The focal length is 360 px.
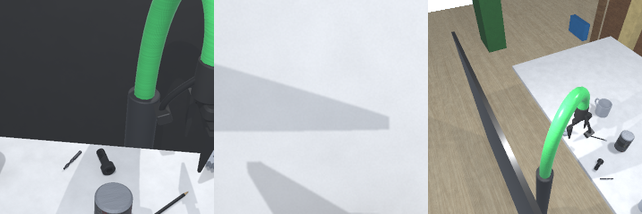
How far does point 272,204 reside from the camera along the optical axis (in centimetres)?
17.7

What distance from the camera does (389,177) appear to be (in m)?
0.17

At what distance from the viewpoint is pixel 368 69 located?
0.485ft

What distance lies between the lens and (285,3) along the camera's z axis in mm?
142
